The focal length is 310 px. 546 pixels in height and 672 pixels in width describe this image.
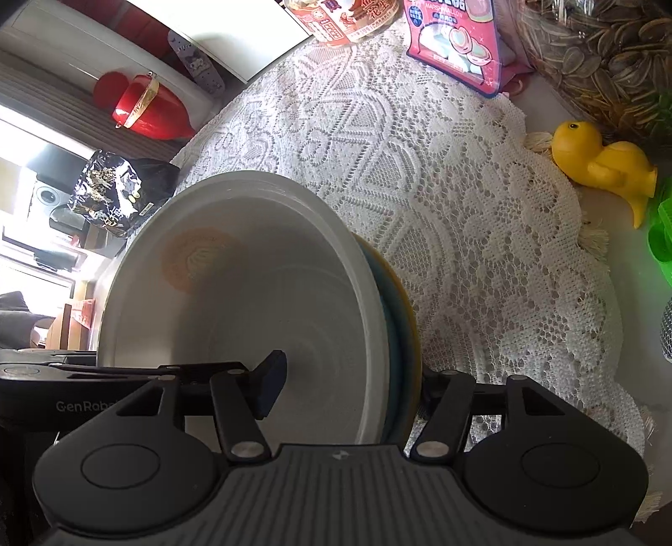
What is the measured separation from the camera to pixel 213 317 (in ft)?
0.518

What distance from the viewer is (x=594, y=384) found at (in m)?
0.112

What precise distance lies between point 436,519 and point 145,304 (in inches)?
6.11

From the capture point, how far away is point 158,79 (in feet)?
3.445

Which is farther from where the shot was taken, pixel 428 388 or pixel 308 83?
pixel 308 83

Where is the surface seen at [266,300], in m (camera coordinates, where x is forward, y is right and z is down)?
(0.151, -0.036, 0.009)

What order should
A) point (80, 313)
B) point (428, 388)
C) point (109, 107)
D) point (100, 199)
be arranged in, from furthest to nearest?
point (80, 313) → point (109, 107) → point (100, 199) → point (428, 388)

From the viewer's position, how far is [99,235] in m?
1.824

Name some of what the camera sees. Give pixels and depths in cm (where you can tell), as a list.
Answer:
- snack jar (344, 16): 25.9 cm
- white bowl (251, 294): 15.4 cm
- yellow duck (600, 164)

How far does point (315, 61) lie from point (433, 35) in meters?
0.198

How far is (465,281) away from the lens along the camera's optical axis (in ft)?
0.563

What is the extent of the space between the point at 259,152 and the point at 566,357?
347mm

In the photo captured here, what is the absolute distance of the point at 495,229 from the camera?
0.549 feet

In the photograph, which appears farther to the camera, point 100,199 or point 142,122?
point 142,122

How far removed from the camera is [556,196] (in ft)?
0.482

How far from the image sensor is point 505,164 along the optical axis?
6.65 inches

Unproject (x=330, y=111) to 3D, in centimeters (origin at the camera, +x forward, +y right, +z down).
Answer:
(28.2, -1.0, -17.2)

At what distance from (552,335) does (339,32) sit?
37.2 centimetres
